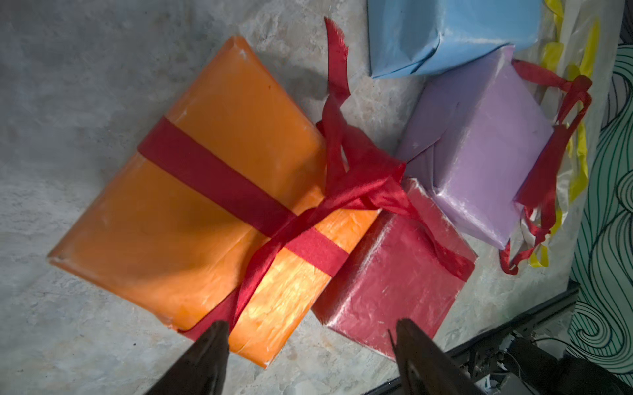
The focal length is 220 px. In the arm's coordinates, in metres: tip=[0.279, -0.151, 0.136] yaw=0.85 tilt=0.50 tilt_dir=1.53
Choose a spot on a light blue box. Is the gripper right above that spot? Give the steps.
Light blue box: pixel (427, 36)
Spot straight below the gripper: (281, 272)
Error right in the picture ~ 0.121 m
Error up in the picture ~ 0.154 m
Picture right, in the arm's axes = (cos(yaw), sin(yaw)) = (cos(0.85), sin(0.85)) = (0.660, 0.751)
Picture up, in the arm's axes = (-sin(yaw), cos(yaw)) = (-0.751, 0.660)
Move = error right * picture right + error up * picture up = 0.121 * (0.660, 0.751) + 0.154 * (-0.751, 0.660) = (-0.036, 0.193) m
New position = tip + move = (0.279, -0.151) + (-0.036, 0.193) = (0.243, 0.042) m
Distance to move = sqrt((-0.036)**2 + 0.193**2) = 0.196 m
Lined up (within 0.02 m)? 0.196 >= 0.02, so no
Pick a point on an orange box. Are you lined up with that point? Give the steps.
Orange box: pixel (155, 243)
Spot straight below the gripper: (281, 272)
Error right in the picture ~ -0.064 m
Error up in the picture ~ 0.028 m
Picture right, in the arm's axes = (cos(yaw), sin(yaw)) = (cos(0.85), sin(0.85)) = (0.660, 0.751)
Picture up, in the arm's axes = (-sin(yaw), cos(yaw)) = (-0.751, 0.660)
Move = error right * picture right + error up * picture up = -0.064 * (0.660, 0.751) + 0.028 * (-0.751, 0.660) = (-0.063, -0.030) m
New position = tip + move = (0.279, -0.151) + (-0.063, -0.030) = (0.216, -0.181) m
Distance to move = sqrt((-0.063)**2 + (-0.030)**2) = 0.070 m
Lined up (within 0.02 m)? 0.070 >= 0.02, so no
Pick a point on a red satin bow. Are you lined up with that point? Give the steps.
Red satin bow: pixel (537, 192)
Spot straight below the gripper: (281, 272)
Error right in the picture ~ 0.270 m
Error up in the picture ~ 0.037 m
Picture right, in the arm's axes = (cos(yaw), sin(yaw)) = (cos(0.85), sin(0.85)) = (0.660, 0.751)
Picture up, in the arm's axes = (-sin(yaw), cos(yaw)) = (-0.751, 0.660)
Move = error right * picture right + error up * picture up = 0.270 * (0.660, 0.751) + 0.037 * (-0.751, 0.660) = (0.150, 0.227) m
New position = tip + move = (0.279, -0.151) + (0.150, 0.227) = (0.429, 0.076) m
Distance to move = sqrt(0.150**2 + 0.227**2) = 0.272 m
Lined up (within 0.02 m)? 0.272 >= 0.02, so no
